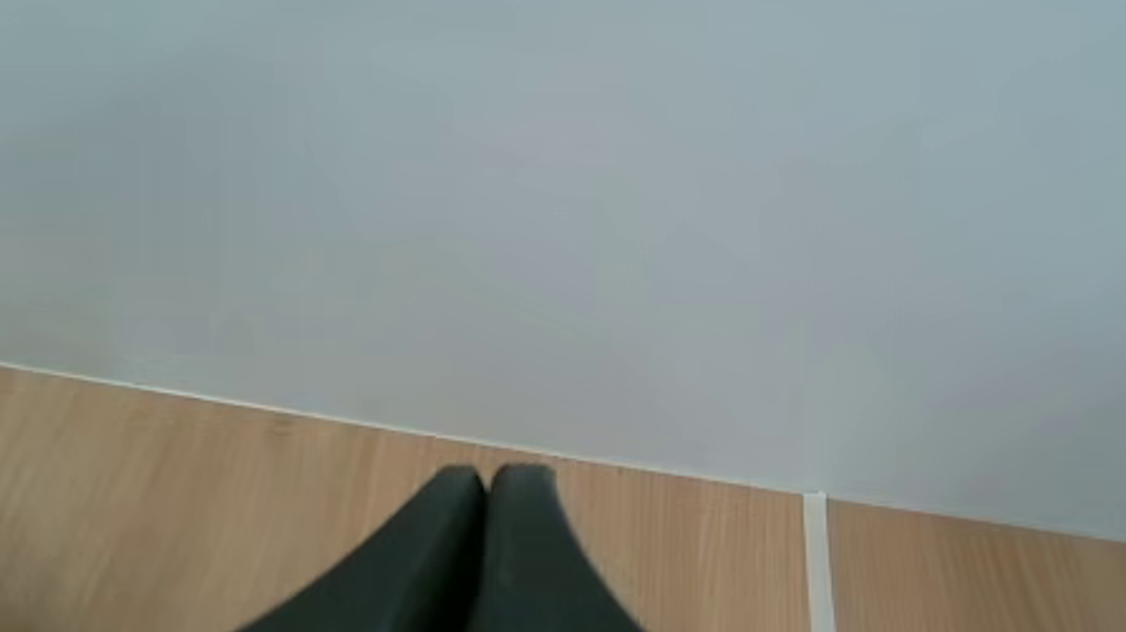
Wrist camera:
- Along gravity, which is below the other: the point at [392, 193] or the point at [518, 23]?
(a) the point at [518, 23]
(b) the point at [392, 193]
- (b) the point at [392, 193]
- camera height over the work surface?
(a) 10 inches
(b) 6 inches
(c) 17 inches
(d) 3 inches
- (c) 17 inches
